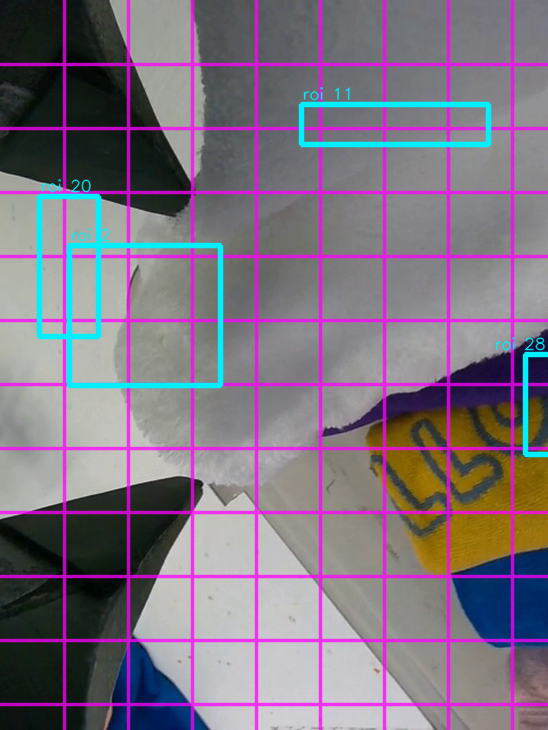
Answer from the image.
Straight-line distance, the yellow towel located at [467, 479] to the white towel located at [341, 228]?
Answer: Just about 5.7 inches.
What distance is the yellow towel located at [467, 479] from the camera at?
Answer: The camera is 8.4 inches from the yellow towel located at [467, 479].
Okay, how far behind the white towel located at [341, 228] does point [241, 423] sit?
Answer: 1.1 inches.
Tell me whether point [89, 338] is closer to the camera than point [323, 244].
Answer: No.
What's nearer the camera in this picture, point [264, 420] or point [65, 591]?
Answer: Pretty sure it's point [65, 591].
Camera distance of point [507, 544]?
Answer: Approximately 8.1 inches.
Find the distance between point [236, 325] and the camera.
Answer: Looks like 5.9 inches.
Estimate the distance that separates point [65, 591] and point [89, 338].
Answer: I'd say 14.5 inches.
